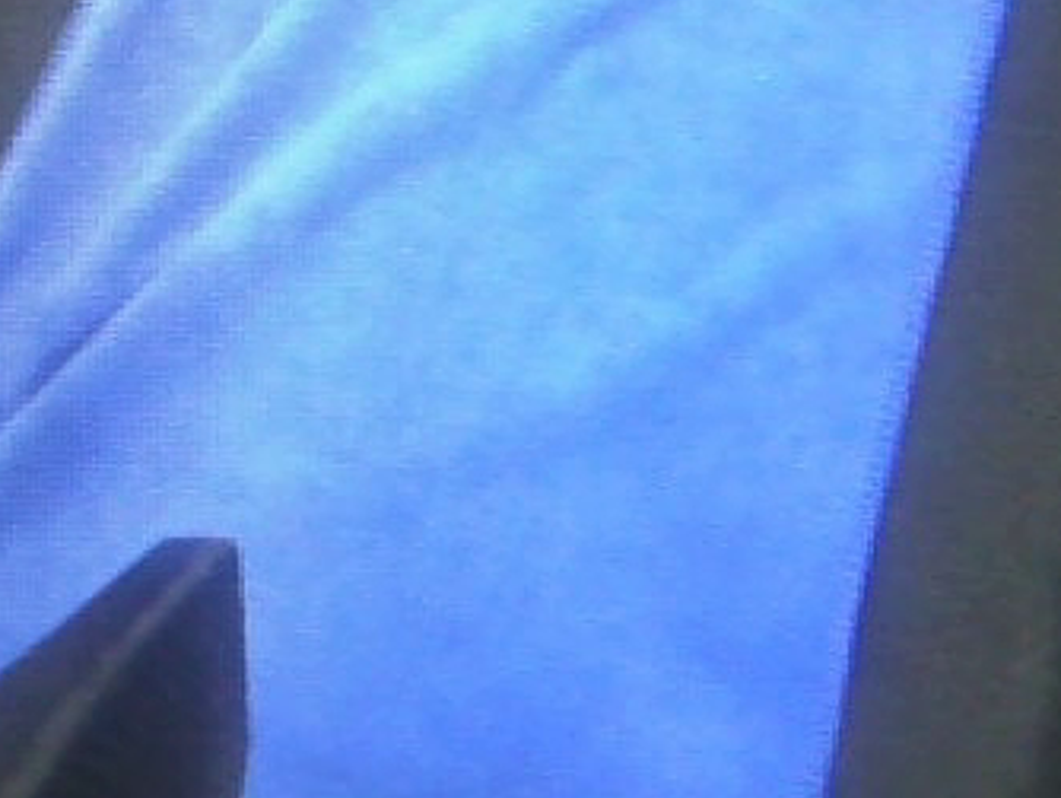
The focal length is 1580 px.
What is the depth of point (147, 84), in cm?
51.9
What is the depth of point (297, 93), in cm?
50.6
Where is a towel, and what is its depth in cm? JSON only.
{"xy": [452, 236], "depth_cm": 48.2}
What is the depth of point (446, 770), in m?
0.438
